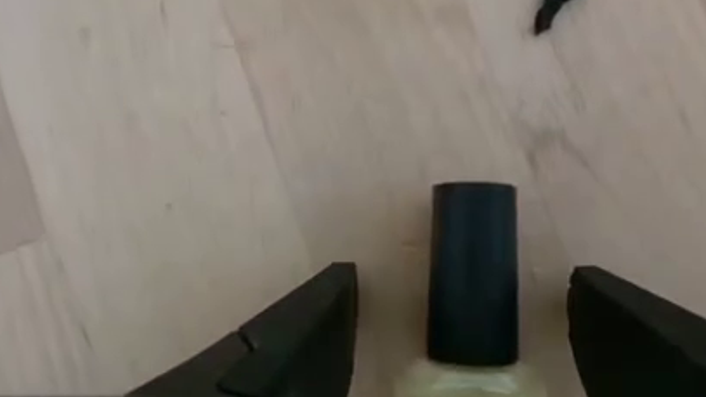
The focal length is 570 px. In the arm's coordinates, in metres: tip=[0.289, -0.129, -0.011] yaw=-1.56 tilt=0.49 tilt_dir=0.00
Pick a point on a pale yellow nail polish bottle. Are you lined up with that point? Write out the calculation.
Pale yellow nail polish bottle: pixel (457, 364)
Spot straight below the gripper: (456, 284)
Error right in the picture ≈ -0.001 m
Error up in the picture ≈ -0.011 m
Picture right, in the arm's axes = (cos(yaw), sin(yaw)) = (cos(-1.56), sin(-1.56)) = (0.011, -1.000)
Picture up, in the arm's axes = (-sin(yaw), cos(yaw)) = (1.000, 0.011)
Move = error right * picture right + error up * picture up = -0.001 * (0.011, -1.000) + (-0.011) * (1.000, 0.011) = (-0.011, 0.001) m
Target = tip + move = (0.289, -0.129) + (-0.011, 0.001) = (0.278, -0.128) m
Distance to move = sqrt((-0.011)^2 + 0.001^2) = 0.011 m
Lined up (within 0.02 m)? 0.011 < 0.02, so yes
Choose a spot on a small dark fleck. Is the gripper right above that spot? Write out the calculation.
Small dark fleck: pixel (557, 0)
Spot straight below the gripper: (456, 284)
Error right in the picture ≈ 0.018 m
Error up in the picture ≈ 0.051 m
Picture right, in the arm's axes = (cos(yaw), sin(yaw)) = (cos(-1.56), sin(-1.56)) = (0.011, -1.000)
Picture up, in the arm's axes = (-sin(yaw), cos(yaw)) = (1.000, 0.011)
Move = error right * picture right + error up * picture up = 0.018 * (0.011, -1.000) + 0.051 * (1.000, 0.011) = (0.051, -0.017) m
Target = tip + move = (0.289, -0.129) + (0.051, -0.017) = (0.340, -0.146) m
Distance to move = sqrt(0.051^2 + (-0.017)^2) = 0.054 m
Lined up (within 0.02 m)? 0.054 >= 0.02, so no
